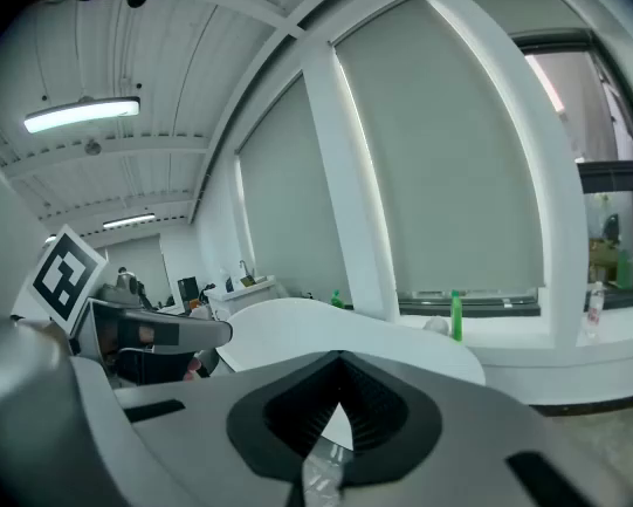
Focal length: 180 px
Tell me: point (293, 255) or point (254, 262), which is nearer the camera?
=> Measured from the camera, the closer of point (293, 255) and point (254, 262) is point (293, 255).
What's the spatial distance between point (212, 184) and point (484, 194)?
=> The estimated distance from point (484, 194) to point (212, 184) is 327 centimeters.
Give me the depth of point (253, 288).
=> The camera sees point (253, 288) at a depth of 137 centimeters.
